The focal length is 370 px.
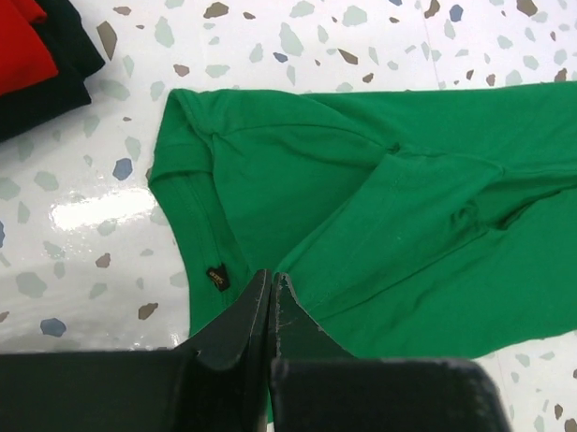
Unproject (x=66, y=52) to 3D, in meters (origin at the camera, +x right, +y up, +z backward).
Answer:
(-0.129, 0.094, -0.211)

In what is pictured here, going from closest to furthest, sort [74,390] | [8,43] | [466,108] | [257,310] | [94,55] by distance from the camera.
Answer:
[74,390] → [257,310] → [8,43] → [94,55] → [466,108]

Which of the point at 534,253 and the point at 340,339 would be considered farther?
the point at 534,253

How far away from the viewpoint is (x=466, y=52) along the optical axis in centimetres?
30.3

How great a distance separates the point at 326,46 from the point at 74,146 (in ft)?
0.643

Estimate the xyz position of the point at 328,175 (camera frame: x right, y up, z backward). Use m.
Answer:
(0.029, 0.030, -0.270)

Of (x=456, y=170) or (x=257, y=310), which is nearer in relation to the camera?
(x=257, y=310)

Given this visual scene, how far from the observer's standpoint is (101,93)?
0.821 ft

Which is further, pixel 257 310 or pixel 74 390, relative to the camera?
pixel 257 310

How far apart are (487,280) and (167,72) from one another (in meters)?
0.293

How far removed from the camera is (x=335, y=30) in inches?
11.14

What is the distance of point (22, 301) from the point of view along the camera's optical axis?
0.775 ft

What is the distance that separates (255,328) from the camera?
8.8cm

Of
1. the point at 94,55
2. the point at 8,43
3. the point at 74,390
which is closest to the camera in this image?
the point at 74,390

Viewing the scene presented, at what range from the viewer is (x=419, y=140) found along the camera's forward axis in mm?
279

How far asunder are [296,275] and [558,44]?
31.6cm

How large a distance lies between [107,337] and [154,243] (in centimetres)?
7.0

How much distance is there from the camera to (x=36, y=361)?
33 millimetres

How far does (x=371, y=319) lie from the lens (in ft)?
0.898

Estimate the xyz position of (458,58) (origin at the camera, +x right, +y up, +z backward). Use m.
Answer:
(0.142, 0.132, -0.302)

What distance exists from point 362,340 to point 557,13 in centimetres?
33.5

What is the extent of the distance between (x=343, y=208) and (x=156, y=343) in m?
0.158

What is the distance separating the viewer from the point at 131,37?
255mm
